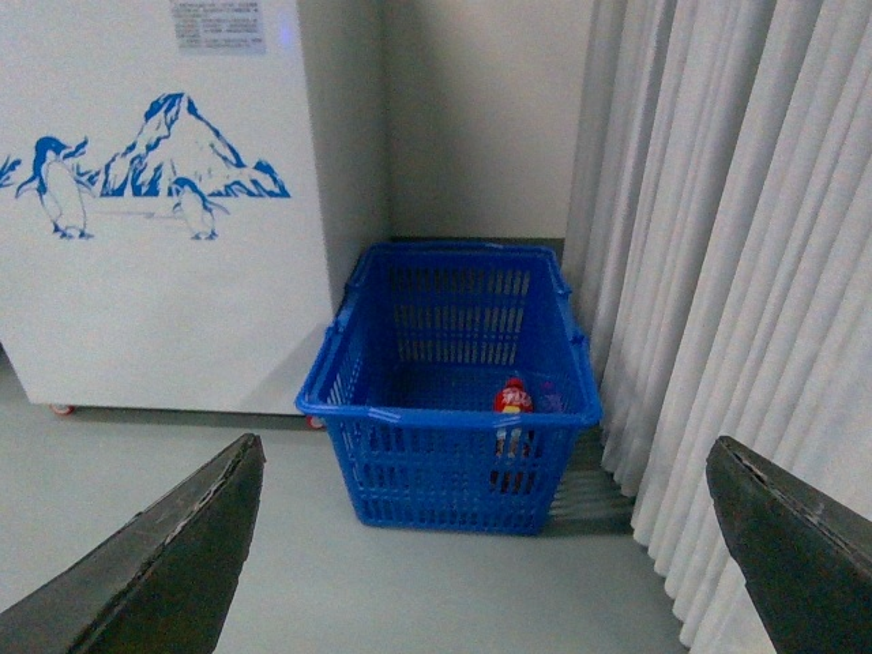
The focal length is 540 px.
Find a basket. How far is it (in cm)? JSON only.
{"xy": [436, 469], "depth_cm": 67.7}
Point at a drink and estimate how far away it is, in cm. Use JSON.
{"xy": [512, 397], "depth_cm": 84.1}
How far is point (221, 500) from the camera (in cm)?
8.4
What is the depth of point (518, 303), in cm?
94.5
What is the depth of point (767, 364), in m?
0.443
